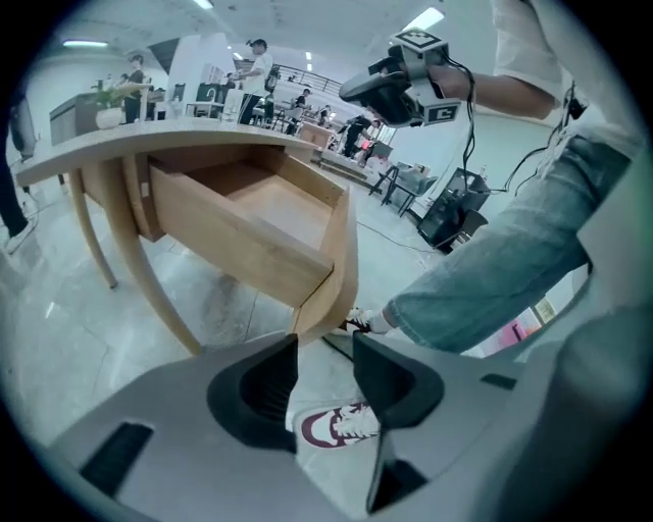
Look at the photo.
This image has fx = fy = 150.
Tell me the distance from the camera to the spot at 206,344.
0.33 m
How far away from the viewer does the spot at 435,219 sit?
1.82 m
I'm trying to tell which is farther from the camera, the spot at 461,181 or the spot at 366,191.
the spot at 366,191
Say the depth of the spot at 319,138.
2.70 m
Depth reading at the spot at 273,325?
0.45 m
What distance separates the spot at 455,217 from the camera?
1.63 m
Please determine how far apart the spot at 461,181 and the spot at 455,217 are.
0.49 m
